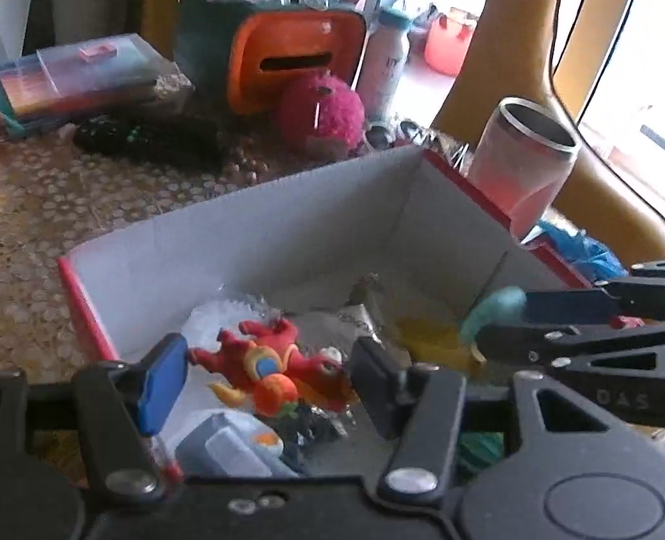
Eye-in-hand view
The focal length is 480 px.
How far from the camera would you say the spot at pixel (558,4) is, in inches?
Approximately 29.0 inches
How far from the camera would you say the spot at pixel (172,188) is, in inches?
Approximately 17.3 inches
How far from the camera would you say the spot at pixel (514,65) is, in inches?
Approximately 32.0 inches
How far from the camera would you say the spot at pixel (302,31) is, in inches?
Approximately 19.2 inches
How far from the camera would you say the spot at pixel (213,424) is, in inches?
Approximately 8.7 inches
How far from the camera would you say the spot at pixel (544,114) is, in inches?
Approximately 17.5 inches
